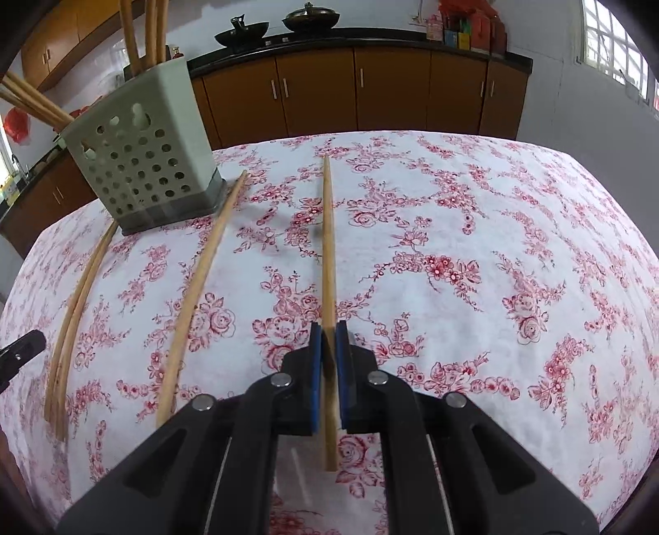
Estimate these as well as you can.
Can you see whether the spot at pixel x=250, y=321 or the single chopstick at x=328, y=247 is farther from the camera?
the single chopstick at x=328, y=247

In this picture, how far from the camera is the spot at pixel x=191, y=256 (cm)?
17.7 centimetres

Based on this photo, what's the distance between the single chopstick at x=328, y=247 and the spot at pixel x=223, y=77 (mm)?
1284 millimetres

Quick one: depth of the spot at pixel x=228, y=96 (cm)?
98.6 centimetres

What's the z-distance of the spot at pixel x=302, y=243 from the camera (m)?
0.176 metres

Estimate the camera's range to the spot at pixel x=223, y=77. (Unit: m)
0.898 metres

